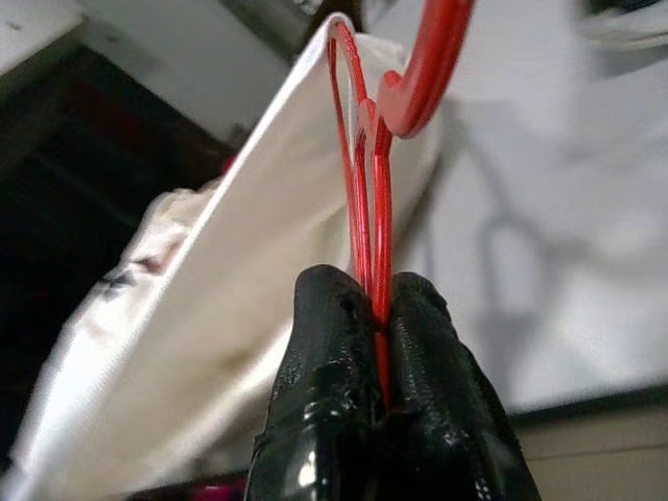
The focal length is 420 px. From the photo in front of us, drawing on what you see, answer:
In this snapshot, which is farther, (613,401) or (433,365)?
(613,401)

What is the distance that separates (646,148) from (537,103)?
0.252ft

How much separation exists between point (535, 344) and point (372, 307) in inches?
3.71

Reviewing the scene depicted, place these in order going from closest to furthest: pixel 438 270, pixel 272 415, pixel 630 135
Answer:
1. pixel 272 415
2. pixel 630 135
3. pixel 438 270

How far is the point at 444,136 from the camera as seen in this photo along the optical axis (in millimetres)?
273

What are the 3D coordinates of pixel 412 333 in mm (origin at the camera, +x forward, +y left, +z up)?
(71, -13, -14)

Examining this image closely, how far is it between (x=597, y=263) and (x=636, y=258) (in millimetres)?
12

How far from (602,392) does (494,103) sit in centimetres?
18.2

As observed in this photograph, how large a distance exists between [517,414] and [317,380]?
0.357 feet

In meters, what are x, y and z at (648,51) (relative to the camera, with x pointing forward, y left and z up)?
(0.177, -0.132, 0.084)

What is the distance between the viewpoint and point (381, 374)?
0.07m

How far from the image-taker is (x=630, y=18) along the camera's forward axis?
0.16 meters

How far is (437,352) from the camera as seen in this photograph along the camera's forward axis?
67mm

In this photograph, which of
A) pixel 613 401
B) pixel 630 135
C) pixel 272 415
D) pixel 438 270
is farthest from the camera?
pixel 438 270

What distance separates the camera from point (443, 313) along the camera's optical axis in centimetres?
7.9

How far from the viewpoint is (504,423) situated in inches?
2.42

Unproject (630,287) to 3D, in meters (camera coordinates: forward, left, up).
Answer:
(0.132, -0.093, -0.012)

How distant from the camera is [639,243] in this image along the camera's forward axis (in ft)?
0.45

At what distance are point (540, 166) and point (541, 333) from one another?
85 mm

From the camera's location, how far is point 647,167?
14.9cm

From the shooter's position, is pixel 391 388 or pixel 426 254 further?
pixel 426 254

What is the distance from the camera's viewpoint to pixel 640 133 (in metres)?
0.16

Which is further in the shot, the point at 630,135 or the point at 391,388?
the point at 630,135
